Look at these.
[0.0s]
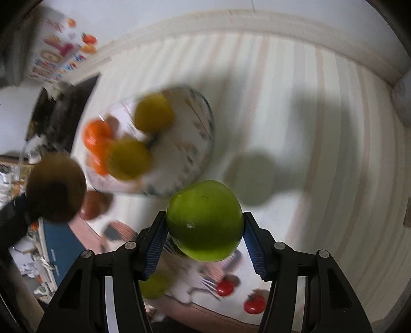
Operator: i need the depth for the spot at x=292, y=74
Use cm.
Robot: 16.3 cm
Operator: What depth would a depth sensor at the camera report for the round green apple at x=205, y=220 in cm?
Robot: 8.8 cm
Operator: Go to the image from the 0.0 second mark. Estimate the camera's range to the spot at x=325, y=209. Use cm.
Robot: 14.2 cm
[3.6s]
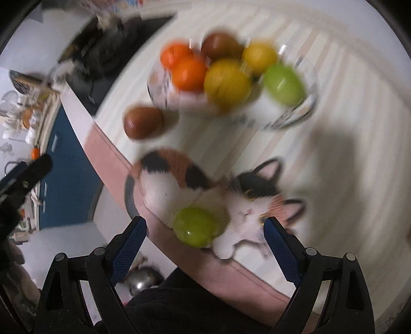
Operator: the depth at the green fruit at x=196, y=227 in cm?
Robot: 18.1 cm
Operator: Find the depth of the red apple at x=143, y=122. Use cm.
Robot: 20.9 cm
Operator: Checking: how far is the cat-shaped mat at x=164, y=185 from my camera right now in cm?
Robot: 24.8 cm
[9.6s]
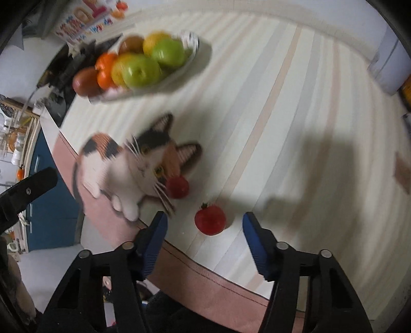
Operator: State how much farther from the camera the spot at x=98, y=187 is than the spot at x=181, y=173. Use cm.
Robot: 4.2 cm
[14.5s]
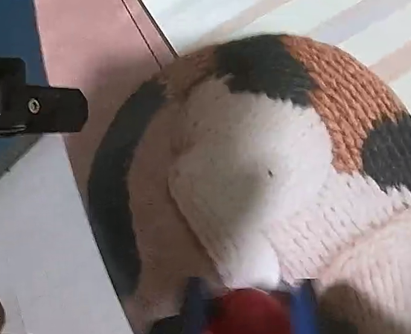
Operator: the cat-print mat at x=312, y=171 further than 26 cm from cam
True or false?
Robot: False
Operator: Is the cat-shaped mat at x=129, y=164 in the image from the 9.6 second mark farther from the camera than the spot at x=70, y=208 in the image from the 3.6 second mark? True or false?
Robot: False
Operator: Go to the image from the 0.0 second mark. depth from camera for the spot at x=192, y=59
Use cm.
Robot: 21.9 cm
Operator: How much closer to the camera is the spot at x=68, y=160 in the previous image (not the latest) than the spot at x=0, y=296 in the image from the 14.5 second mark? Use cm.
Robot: 95.1 cm
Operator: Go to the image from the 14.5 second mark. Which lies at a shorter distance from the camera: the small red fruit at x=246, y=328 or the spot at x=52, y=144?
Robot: The small red fruit at x=246, y=328
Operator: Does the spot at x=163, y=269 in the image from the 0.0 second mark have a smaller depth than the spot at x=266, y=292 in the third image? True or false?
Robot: False
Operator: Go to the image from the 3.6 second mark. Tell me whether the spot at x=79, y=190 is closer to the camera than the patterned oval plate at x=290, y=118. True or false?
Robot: False
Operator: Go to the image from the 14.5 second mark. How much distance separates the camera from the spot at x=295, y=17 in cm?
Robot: 18.9 cm
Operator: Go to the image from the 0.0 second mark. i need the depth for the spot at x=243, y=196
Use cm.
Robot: 17.9 cm
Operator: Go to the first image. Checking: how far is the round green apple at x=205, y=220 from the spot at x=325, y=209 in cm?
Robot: 15.3 cm
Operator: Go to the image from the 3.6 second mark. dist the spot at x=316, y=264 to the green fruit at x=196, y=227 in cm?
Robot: 14.3 cm
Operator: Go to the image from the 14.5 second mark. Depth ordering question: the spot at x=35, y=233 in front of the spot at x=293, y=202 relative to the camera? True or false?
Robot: False
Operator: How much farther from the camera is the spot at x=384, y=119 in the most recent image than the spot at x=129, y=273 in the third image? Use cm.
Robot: 9.3 cm
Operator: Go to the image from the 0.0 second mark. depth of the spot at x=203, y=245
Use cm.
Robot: 9.0 cm
